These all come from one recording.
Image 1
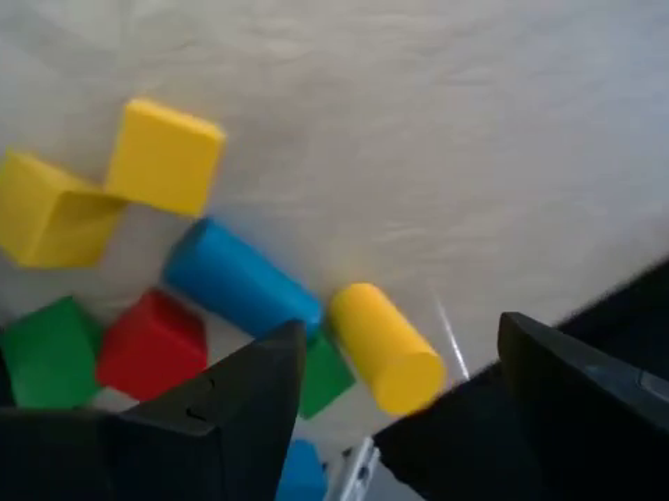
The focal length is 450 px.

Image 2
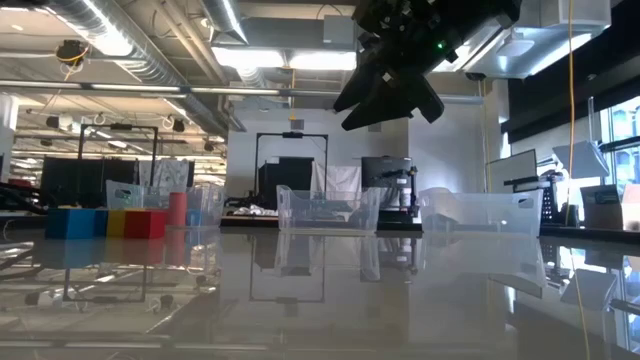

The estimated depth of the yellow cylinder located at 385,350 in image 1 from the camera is 17.5 cm.
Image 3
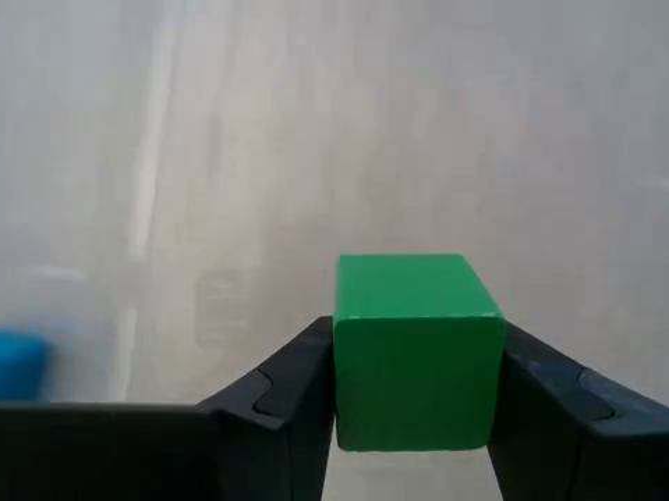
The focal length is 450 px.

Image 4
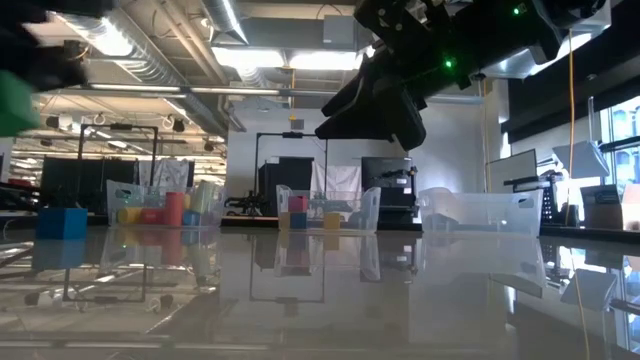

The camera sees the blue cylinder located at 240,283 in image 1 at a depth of 17.1 cm.
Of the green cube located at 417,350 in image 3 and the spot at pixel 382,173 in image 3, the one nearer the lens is the green cube located at 417,350 in image 3.
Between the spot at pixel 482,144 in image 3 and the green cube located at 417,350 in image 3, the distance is 13.8 cm.
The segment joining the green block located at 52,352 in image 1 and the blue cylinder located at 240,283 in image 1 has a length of 7.5 cm.
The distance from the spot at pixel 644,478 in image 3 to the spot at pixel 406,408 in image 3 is 4.2 cm.
